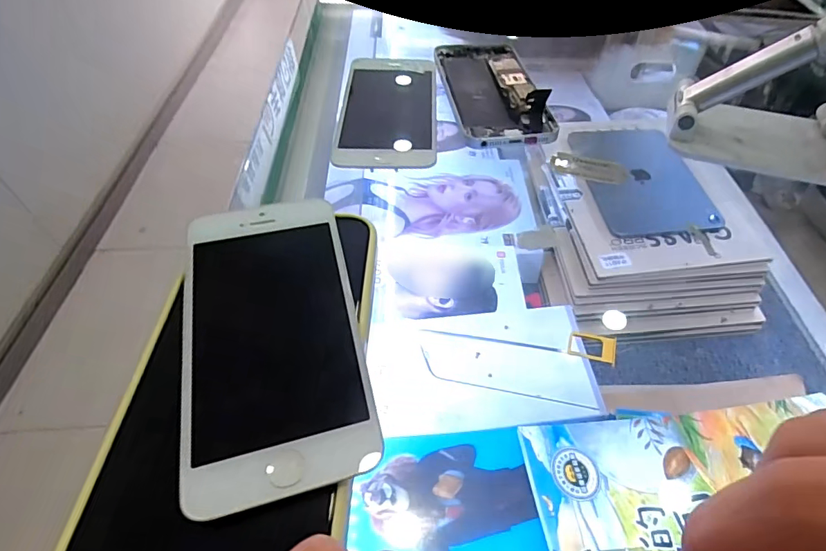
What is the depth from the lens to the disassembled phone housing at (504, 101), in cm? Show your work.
Edges: (445, 90), (551, 90)
True size across the line of sight ≈ 7.0 cm
Size in pixels = 551 − 445 = 106 px
Focal length ≈ 480 px
Distance = focal length × true size ÷ size in pixels = 480 × 7.0 ÷ 106 = 31.7 cm
